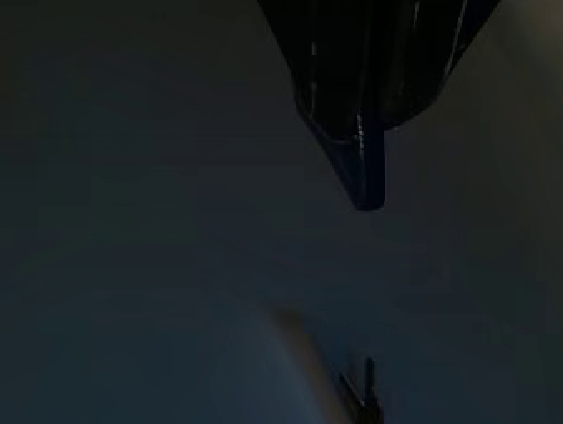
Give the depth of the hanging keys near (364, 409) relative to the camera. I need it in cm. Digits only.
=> 44.6
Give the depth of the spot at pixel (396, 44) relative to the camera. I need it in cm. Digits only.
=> 7.9
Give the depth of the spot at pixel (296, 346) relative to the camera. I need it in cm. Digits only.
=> 43.9
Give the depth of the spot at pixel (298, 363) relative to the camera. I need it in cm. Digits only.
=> 43.4
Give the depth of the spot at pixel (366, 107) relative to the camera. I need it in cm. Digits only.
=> 8.8
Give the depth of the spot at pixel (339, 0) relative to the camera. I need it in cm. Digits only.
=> 7.3
